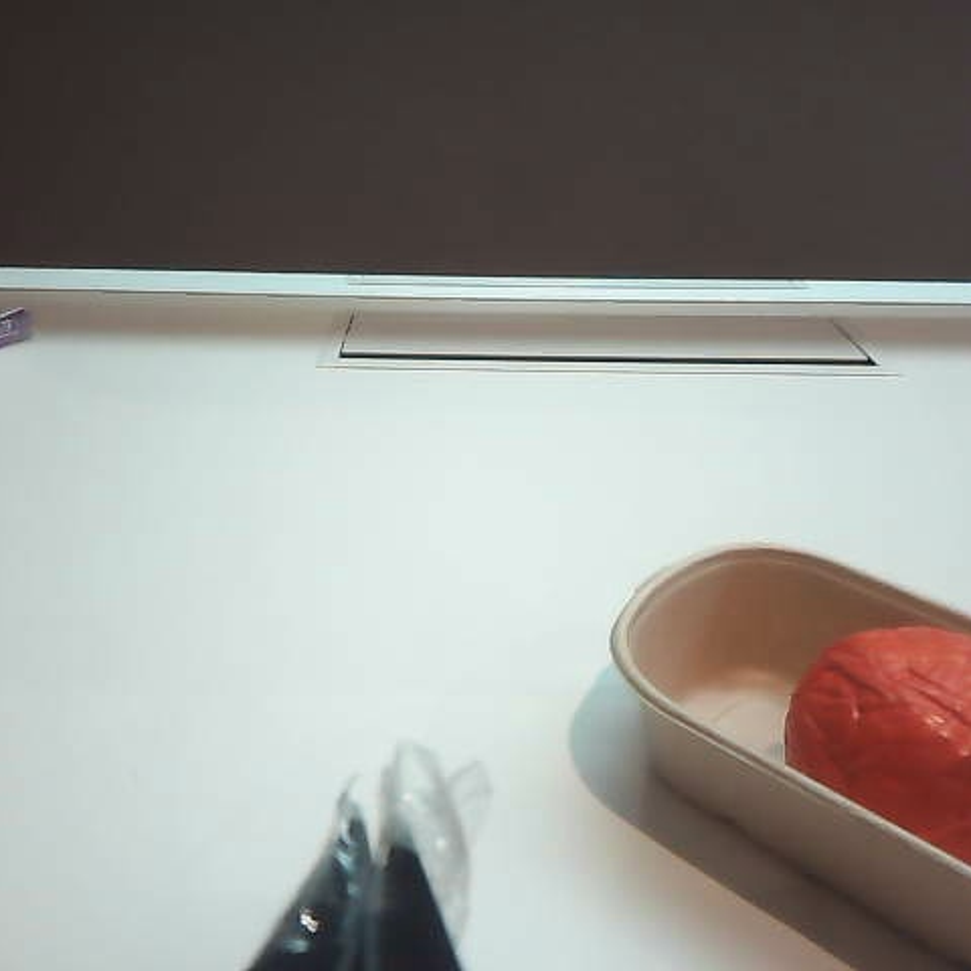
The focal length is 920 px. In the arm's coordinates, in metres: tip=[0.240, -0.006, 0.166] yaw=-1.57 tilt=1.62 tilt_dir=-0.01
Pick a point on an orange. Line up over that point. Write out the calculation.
Orange: pixel (921, 739)
Spot straight below the gripper: below the image
Error right in the image ~ 0.126 m
Error up in the image ~ 0.118 m
Image right, in the arm's axes = (cos(yaw), sin(yaw)) = (cos(-1.57), sin(-1.57)) = (0.001, -1.000)
Image up, in the arm's axes = (-sin(yaw), cos(yaw)) = (1.000, 0.001)
Move = error right * image right + error up * image up = 0.126 * (0.001, -1.000) + 0.118 * (1.000, 0.001) = (0.118, -0.126) m
New position = tip + move = (0.240, -0.006) + (0.118, -0.126) = (0.358, -0.132) m
Distance to move = sqrt(0.118**2 + (-0.126)**2) = 0.173 m
Lined up to begin with (within 0.02 m)? 0.173 >= 0.02, so no
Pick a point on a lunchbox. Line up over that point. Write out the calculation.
Lunchbox: pixel (715, 696)
Spot straight below the gripper: below the image
Error right in the image ~ 0.101 m
Error up in the image ~ 0.205 m
Image right, in the arm's axes = (cos(yaw), sin(yaw)) = (cos(-1.57), sin(-1.57)) = (0.001, -1.000)
Image up, in the arm's axes = (-sin(yaw), cos(yaw)) = (1.000, 0.001)
Move = error right * image right + error up * image up = 0.101 * (0.001, -1.000) + 0.205 * (1.000, 0.001) = (0.205, -0.101) m
New position = tip + move = (0.240, -0.006) + (0.205, -0.101) = (0.445, -0.107) m
Distance to move = sqrt(0.205**2 + (-0.101)**2) = 0.229 m
Lined up to begin with (within 0.02 m)? 0.229 >= 0.02, so no
